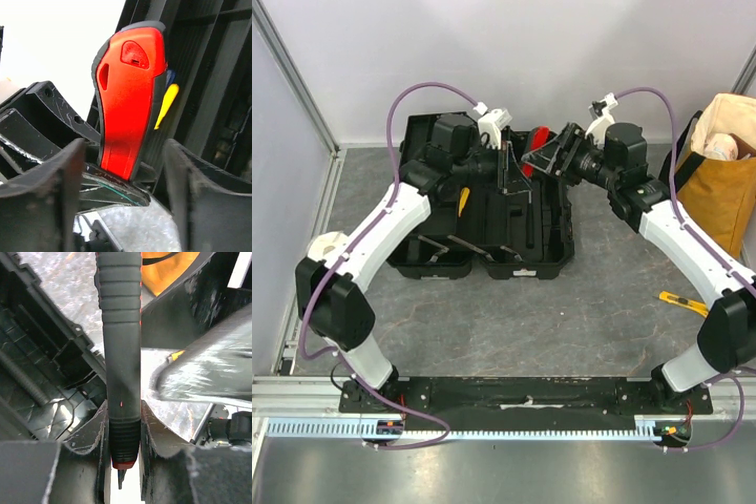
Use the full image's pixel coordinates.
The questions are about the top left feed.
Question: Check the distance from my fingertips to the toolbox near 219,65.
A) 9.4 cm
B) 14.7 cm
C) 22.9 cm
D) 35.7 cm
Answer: C

